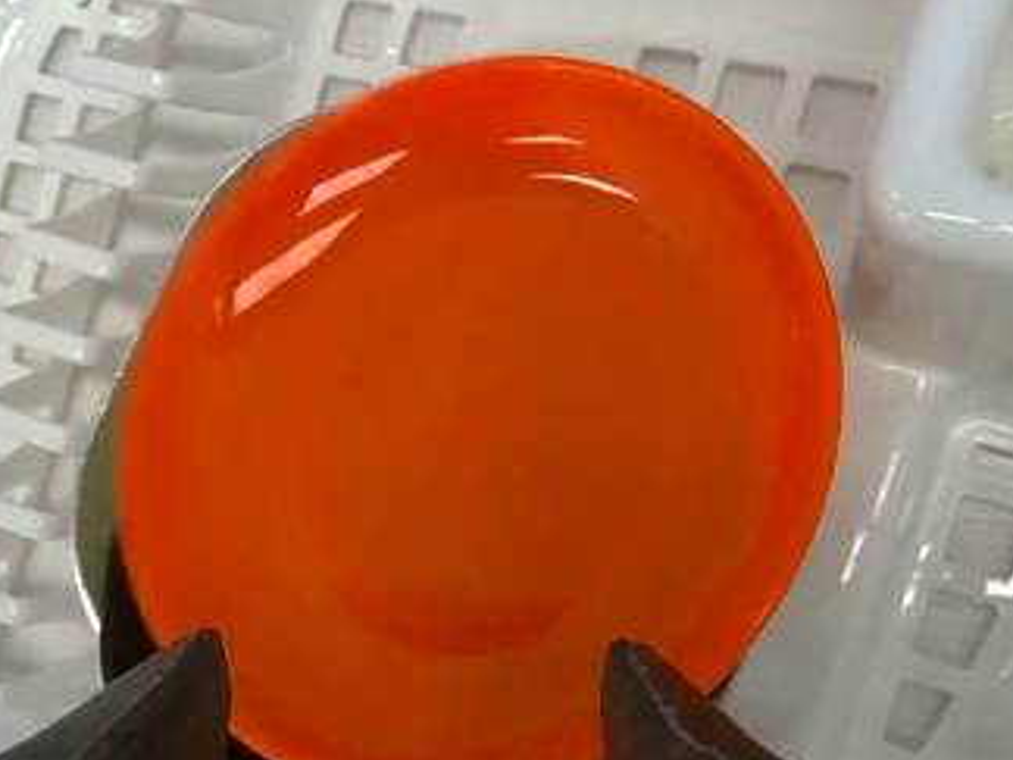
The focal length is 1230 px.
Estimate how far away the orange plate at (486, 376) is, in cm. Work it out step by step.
Real size: about 14.5 cm
Edge pixels: (166, 640), (795, 209)
Size in the image = sqrt((795 - 166)^2 + (640 - 209)^2) = 762 px
Depth = focal length * real size / size in the image = 1230 * 14.5 / 762 = 23.4 cm
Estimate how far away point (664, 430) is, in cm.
22.7
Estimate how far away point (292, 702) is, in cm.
24.0
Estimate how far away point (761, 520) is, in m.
0.218
